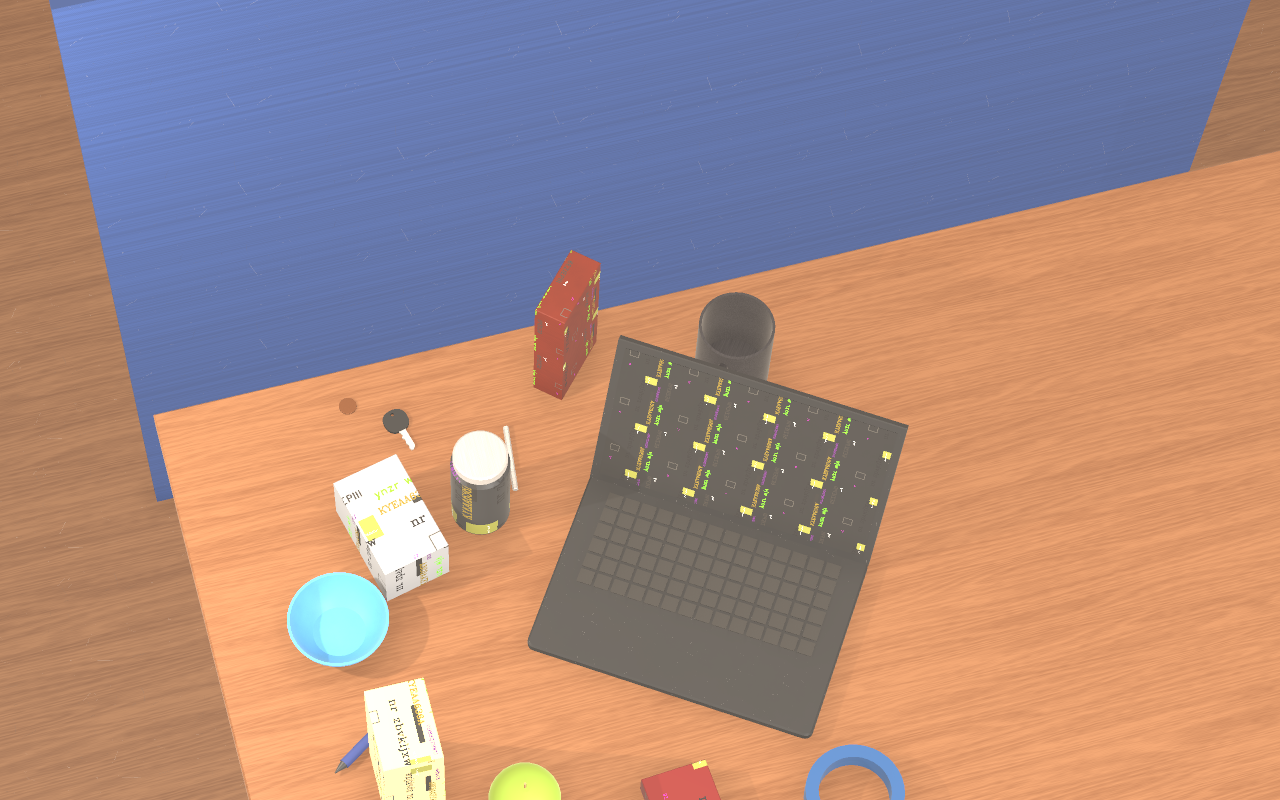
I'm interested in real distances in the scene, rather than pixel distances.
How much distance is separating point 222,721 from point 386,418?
68.1 centimetres

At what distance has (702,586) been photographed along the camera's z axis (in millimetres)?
3471

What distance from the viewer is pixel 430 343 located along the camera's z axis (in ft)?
13.250

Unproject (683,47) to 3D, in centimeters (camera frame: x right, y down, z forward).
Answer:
(4.8, -39.1, 360.3)

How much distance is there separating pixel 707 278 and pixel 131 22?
3.437 feet

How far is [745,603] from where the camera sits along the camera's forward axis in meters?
3.465

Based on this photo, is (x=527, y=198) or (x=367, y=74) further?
(x=527, y=198)

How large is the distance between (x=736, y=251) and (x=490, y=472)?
0.770 metres

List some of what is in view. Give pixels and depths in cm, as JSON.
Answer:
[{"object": "jar", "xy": [480, 482], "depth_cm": 338.9}, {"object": "key", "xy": [398, 425], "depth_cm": 355.6}]

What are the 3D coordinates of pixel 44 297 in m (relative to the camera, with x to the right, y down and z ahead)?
(-0.794, -0.137, 4.336)

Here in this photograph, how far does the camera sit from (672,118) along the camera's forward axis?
3.730 m

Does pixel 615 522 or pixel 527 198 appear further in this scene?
pixel 527 198

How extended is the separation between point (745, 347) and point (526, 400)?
0.252 meters

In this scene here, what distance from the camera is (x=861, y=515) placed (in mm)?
3453

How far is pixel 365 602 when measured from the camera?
3445 mm

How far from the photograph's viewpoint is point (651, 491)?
3515 millimetres

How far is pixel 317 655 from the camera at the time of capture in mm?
3417
